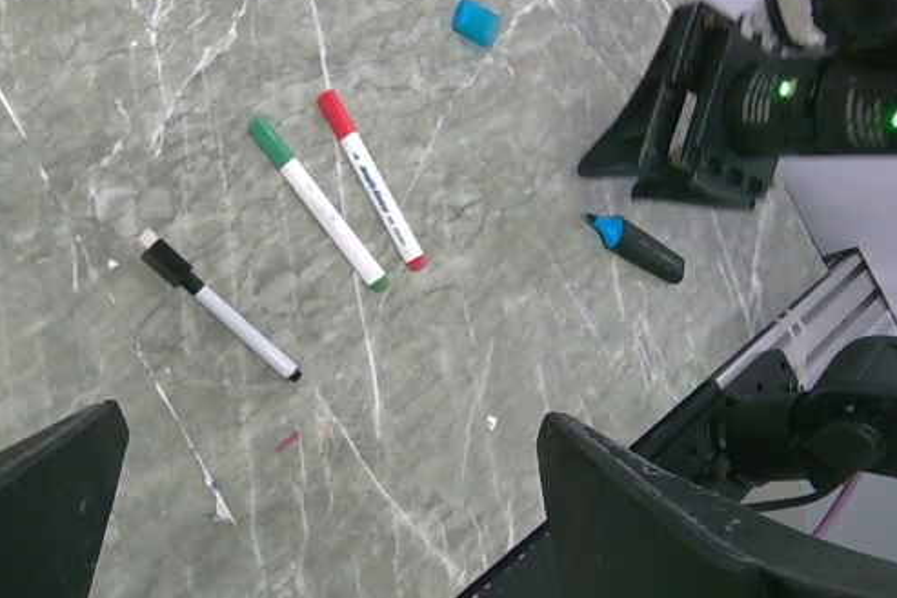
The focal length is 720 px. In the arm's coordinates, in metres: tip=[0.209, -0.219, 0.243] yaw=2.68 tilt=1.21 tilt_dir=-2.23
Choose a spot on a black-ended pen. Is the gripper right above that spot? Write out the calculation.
Black-ended pen: pixel (170, 264)
Where the gripper would land: (130, 492)
Gap right in the picture ≈ 0.006 m
Gap up in the picture ≈ 0.114 m
Picture right, in the arm's axes = (cos(yaw), sin(yaw)) = (cos(2.68), sin(2.68)) = (-0.895, 0.445)
Picture up, in the arm's axes = (-sin(yaw), cos(yaw)) = (-0.445, -0.895)
Move = gap right · picture right + gap up · picture up = 0.006 · (-0.895, 0.445) + 0.114 · (-0.445, -0.895) = (-0.056, -0.099) m
New position = tip + move = (0.209, -0.219) + (-0.056, -0.099) = (0.153, -0.318) m
Distance to move = √((-0.056)² + (-0.099)²) = 0.114 m
Lined up (within 0.02 m)? 0.114 ≥ 0.02, so no
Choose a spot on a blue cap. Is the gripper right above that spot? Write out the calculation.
Blue cap: pixel (473, 22)
Where the gripper would land: (130, 492)
Gap right in the picture ≈ 0.198 m
Gap up in the picture ≈ 0.334 m
Picture right, in the arm's axes = (cos(yaw), sin(yaw)) = (cos(2.68), sin(2.68)) = (-0.895, 0.445)
Picture up, in the arm's axes = (-sin(yaw), cos(yaw)) = (-0.445, -0.895)
Move = gap right · picture right + gap up · picture up = 0.198 · (-0.895, 0.445) + 0.334 · (-0.445, -0.895) = (-0.326, -0.211) m
New position = tip + move = (0.209, -0.219) + (-0.326, -0.211) = (-0.117, -0.430) m
Distance to move = √((-0.326)² + (-0.211)²) = 0.388 m
Lined up (within 0.02 m)? 0.388 ≥ 0.02, so no
